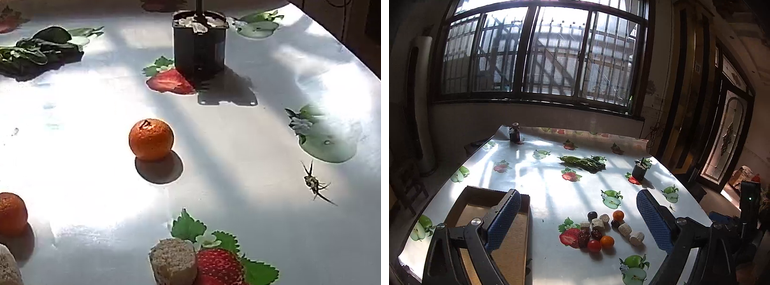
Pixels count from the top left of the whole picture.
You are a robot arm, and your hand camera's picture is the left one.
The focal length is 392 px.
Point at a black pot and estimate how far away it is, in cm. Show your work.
Position in the image: (198, 48)
Edges: (173, 40), (226, 37)
Size in pixels = √((226 - 173)² + (40 - 37)²) = 53 px
True size ≈ 5.7 cm
Depth = focal length × true size / size in pixels = 392 × 5.7 / 53 = 42.2 cm
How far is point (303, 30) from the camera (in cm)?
46.0
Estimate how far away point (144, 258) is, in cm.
24.9
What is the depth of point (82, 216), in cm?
27.7
